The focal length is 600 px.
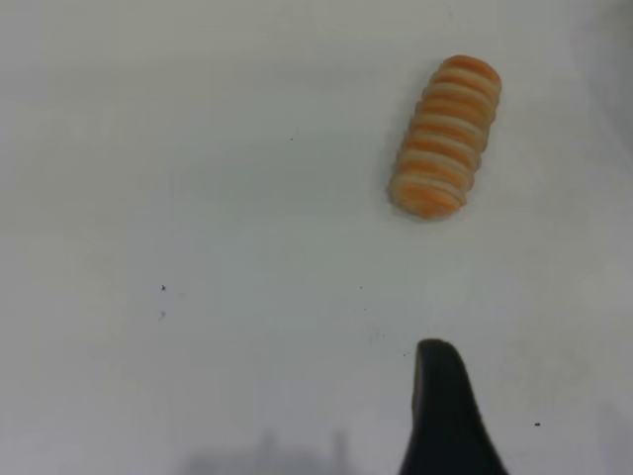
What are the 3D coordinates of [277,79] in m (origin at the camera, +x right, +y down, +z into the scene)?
(-0.041, -0.147, 0.540)

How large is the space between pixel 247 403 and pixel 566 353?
9.71 inches

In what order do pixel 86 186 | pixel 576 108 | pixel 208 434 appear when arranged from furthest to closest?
pixel 576 108 → pixel 86 186 → pixel 208 434

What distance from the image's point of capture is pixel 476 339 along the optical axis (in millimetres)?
472

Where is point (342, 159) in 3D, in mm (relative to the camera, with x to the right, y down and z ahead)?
(17, -73, 517)

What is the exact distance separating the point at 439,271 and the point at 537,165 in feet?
0.429

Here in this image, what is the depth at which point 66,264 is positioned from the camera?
48.0 cm

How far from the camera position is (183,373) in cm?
45.6

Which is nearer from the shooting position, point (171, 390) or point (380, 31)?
point (171, 390)

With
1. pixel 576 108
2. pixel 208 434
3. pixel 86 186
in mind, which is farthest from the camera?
pixel 576 108

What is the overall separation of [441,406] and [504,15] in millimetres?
551

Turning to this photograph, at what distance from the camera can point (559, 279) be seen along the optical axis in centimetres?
49.0

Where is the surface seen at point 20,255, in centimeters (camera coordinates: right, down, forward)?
(-23.8, 0.9, 48.1)

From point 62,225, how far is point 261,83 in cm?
20.6

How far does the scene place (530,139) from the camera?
0.530 m

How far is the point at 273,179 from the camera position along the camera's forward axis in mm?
509

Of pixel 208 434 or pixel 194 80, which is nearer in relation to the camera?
pixel 208 434

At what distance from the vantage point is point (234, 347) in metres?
0.464

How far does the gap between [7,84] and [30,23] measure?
0.212 feet

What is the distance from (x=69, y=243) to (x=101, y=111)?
0.121m

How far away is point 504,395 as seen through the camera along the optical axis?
0.459 meters

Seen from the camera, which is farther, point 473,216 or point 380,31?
point 380,31

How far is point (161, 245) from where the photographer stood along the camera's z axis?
487mm
